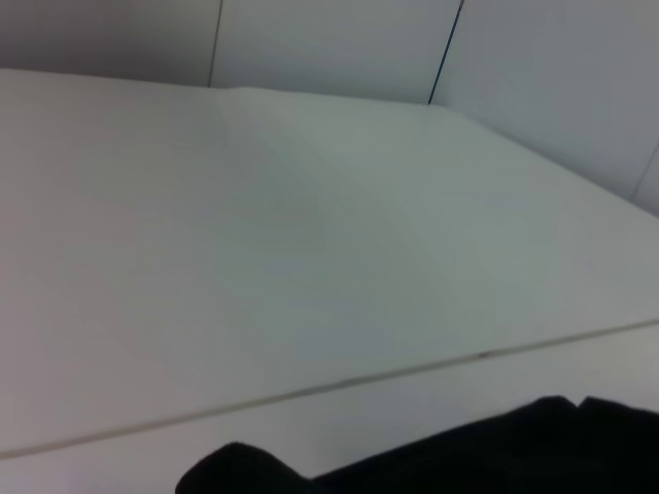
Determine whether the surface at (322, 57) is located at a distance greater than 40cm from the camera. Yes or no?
Yes
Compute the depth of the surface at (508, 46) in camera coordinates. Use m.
0.963
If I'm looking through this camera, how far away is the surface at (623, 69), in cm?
83.3
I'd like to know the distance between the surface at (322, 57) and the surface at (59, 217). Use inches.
24.2
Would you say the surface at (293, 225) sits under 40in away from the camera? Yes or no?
Yes
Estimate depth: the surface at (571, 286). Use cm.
54.7
